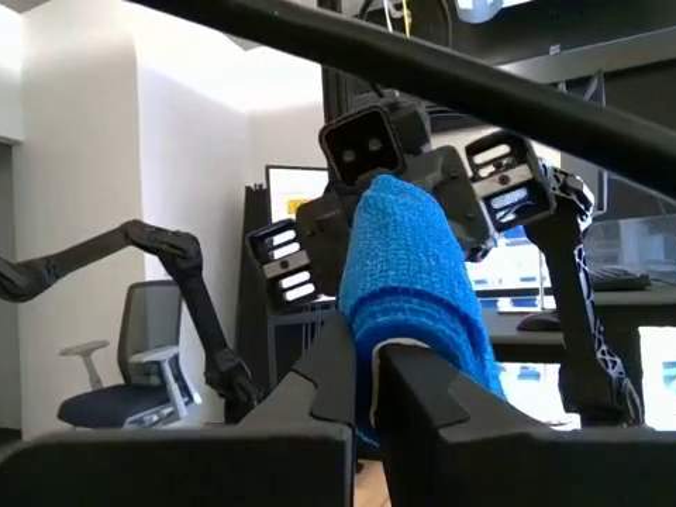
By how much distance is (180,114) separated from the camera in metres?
3.081

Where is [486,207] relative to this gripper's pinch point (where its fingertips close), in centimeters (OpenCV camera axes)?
(8.1, -4.6, 16.2)

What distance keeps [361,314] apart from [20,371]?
12.778 ft

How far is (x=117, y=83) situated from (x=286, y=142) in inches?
48.14

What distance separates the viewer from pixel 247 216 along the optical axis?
3441 mm

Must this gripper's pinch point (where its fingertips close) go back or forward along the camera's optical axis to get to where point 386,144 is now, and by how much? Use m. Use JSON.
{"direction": "forward", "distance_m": 0.192}

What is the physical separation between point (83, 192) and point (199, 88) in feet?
3.557

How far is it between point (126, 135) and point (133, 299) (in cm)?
106.1

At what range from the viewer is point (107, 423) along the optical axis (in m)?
2.125

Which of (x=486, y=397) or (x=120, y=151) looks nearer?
(x=486, y=397)

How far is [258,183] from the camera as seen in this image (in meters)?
3.546

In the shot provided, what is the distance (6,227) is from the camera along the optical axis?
3196 mm

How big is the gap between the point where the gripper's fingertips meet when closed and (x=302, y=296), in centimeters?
18.5

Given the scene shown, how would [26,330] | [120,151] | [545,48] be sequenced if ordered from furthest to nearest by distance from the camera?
1. [545,48]
2. [26,330]
3. [120,151]

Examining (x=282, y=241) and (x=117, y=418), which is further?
(x=117, y=418)

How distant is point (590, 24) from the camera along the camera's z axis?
11.115 feet

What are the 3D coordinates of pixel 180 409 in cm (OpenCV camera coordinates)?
(-81.3, 80.4, 231.3)

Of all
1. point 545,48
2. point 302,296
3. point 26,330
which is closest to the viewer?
point 302,296

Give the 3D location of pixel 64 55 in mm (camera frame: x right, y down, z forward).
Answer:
(-1859, -1342, 2999)

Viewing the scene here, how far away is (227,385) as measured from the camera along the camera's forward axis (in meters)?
0.843

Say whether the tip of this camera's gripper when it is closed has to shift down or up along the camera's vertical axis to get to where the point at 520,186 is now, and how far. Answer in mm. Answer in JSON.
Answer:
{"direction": "up", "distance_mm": 57}

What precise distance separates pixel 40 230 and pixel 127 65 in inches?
50.52

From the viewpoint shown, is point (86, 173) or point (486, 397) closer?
point (486, 397)

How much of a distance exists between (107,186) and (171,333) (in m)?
1.109

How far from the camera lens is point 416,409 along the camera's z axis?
0.066 m

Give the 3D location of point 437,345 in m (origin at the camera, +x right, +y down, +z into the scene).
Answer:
(0.018, 0.017, 0.085)

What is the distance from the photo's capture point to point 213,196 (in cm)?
327.8
